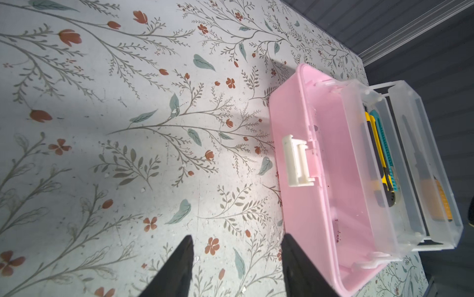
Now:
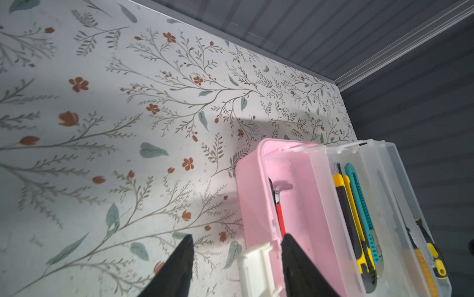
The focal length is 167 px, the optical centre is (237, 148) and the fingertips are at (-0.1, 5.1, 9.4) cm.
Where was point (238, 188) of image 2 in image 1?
[271, 116]
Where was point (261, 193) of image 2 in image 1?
[299, 106]
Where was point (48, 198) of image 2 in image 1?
[129, 73]
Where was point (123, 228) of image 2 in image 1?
[182, 115]
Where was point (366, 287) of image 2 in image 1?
[387, 200]
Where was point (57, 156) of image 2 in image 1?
[133, 44]
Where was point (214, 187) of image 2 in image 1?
[251, 109]
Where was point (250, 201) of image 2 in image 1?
[285, 119]
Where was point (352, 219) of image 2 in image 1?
[377, 150]
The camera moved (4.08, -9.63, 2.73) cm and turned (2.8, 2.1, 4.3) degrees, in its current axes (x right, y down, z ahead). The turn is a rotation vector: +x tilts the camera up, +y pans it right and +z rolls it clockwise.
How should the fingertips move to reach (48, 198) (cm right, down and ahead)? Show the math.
In image 1: (129, 73)
Lens distortion: small, but non-square pixels can throw off triangulation
Depth by eye ≈ 14.5 cm
Right of the camera ≈ -16.5 cm
Down from the camera ≈ 4.1 cm
From the fingertips = (right, down, depth) - fingertips = (-16.5, 4.1, 14.5) - (-0.1, 5.1, 9.4) = (-16.4, -1.0, 5.1) cm
Between the fingers? no
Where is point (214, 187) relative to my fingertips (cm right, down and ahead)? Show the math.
In image 1: (251, 109)
Lens distortion: small, but non-square pixels can throw off triangulation
Depth by eye ≈ 23.3 cm
Right of the camera ≈ -3.2 cm
Down from the camera ≈ 5.0 cm
From the fingertips = (right, down, depth) - fingertips = (-3.2, 5.0, 23.3) - (-0.1, 5.1, 9.4) = (-3.1, -0.1, 13.9) cm
Between the fingers? no
